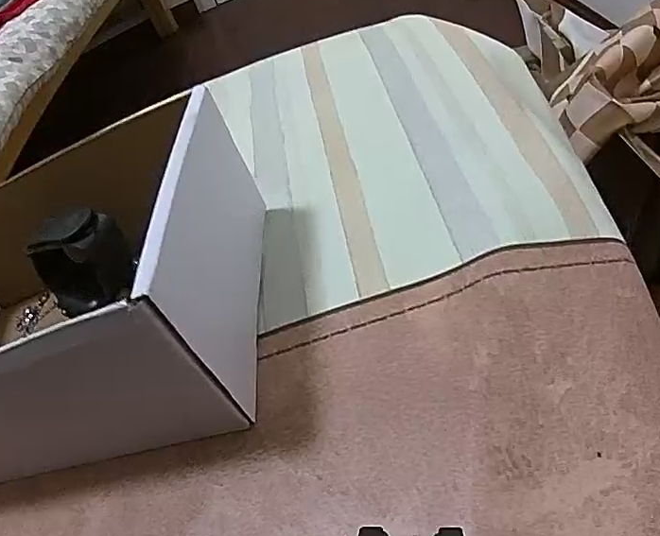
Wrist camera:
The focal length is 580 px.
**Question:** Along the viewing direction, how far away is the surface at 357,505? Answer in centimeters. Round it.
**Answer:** About 16 cm.

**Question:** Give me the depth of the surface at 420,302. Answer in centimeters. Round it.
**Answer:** About 21 cm.

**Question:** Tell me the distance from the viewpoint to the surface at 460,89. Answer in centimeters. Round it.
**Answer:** About 30 cm.

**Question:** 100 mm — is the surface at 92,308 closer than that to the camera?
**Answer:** Nope.

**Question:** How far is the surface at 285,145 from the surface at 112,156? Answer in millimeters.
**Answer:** About 99 mm.

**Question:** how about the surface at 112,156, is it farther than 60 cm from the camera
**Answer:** Nope.

